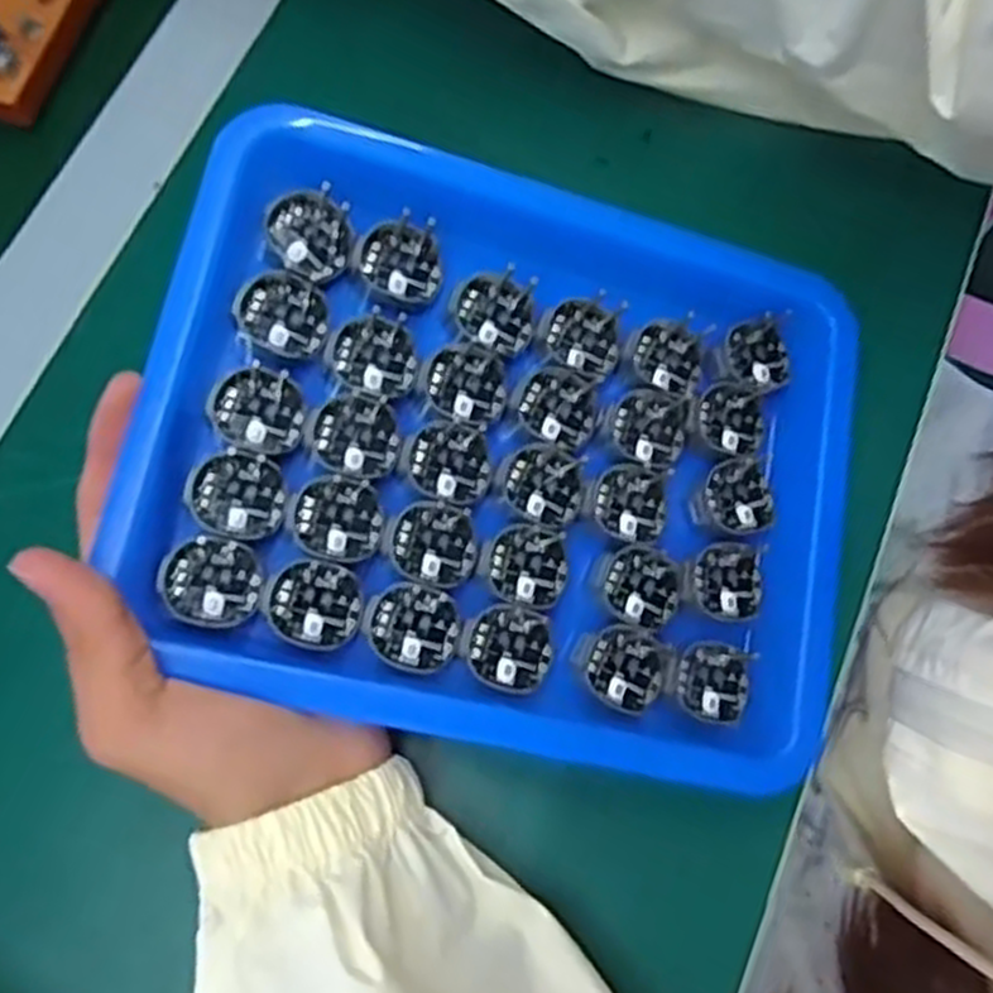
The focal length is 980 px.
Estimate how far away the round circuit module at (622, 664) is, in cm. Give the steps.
Edges: (574, 660), (670, 659)
True span ≈ 3.0 cm
Apparent span = √((670 − 574)² + (660 − 659)²) = 96 px
Distance = focal length × true span / apparent span = 980 × 3.0 / 96 = 30.6 cm
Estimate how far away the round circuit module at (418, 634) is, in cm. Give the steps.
Edges: (364, 627), (460, 627)
True span ≈ 2.8 cm
Apparent span = 460 − 364 = 96 px
Distance = focal length × true span / apparent span = 980 × 2.8 / 96 = 28.6 cm
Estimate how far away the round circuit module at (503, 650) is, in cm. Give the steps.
Edges: (508, 604), (508, 693)
True span ≈ 2.7 cm
Apparent span = 693 − 604 = 89 px
Distance = focal length × true span / apparent span = 980 × 2.7 / 89 = 29.7 cm
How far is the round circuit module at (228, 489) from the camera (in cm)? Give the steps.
Edges: (183, 494), (285, 494)
True span ≈ 3.0 cm
Apparent span = 285 − 183 = 102 px
Distance = focal length × true span / apparent span = 980 × 3.0 / 102 = 28.8 cm
